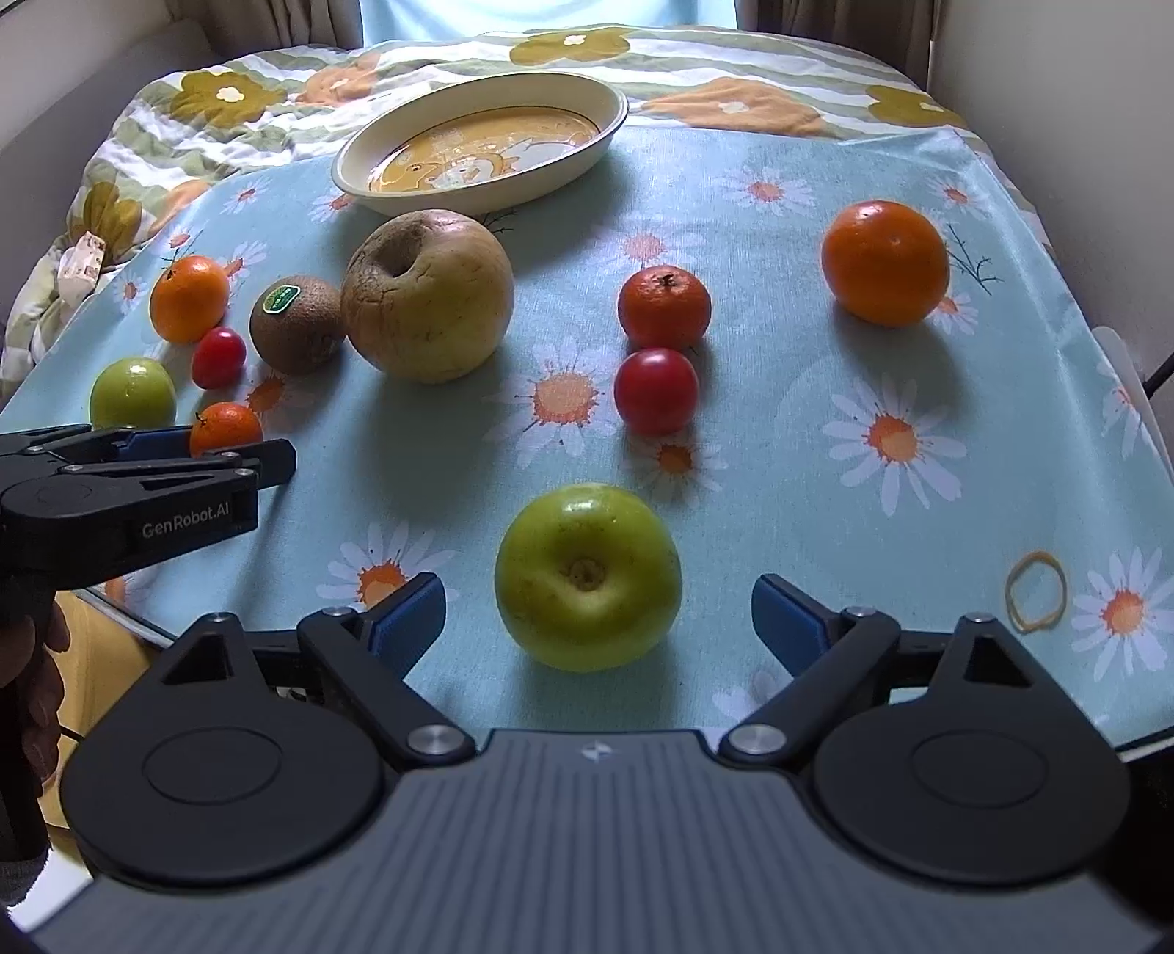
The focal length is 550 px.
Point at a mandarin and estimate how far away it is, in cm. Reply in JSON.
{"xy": [886, 263], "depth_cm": 19.4}
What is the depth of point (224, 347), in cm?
23.0
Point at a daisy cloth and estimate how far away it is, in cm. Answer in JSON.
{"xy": [870, 465], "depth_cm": 18.8}
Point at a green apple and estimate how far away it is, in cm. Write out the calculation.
Location: (588, 568)
Endpoints: (495, 587), (679, 567)
Span in pixels = sqrt((679 - 495)^2 + (587 - 567)^2) = 185 px
Physical span: about 4.4 cm
Distance = focal length * physical span / span in pixels = 550 * 4.4 / 185 = 13.1 cm
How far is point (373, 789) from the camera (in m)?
0.046
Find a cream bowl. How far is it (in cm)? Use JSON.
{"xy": [588, 97], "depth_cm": 33.0}
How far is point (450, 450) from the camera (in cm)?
20.8
